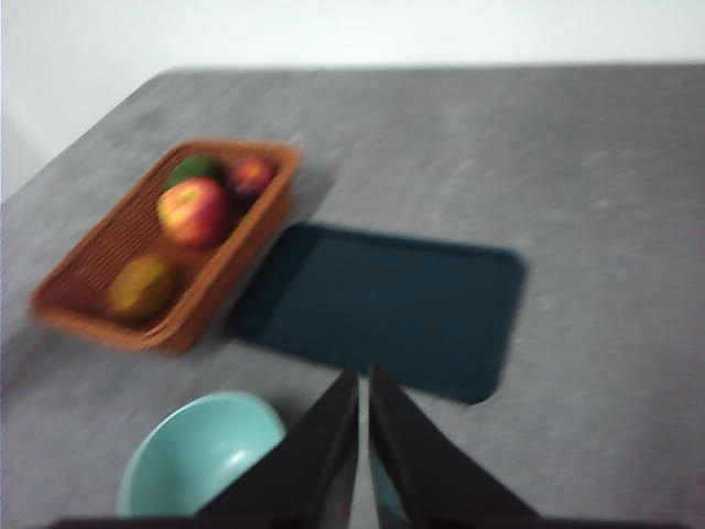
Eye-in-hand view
**Question:** If this photo were printed and then turned round through a half circle, which side would the golden fruit be on, left or right?
**Answer:** right

**Question:** If the camera wanted to lean toward the golden fruit, which way would it lean, left or right?
**Answer:** left

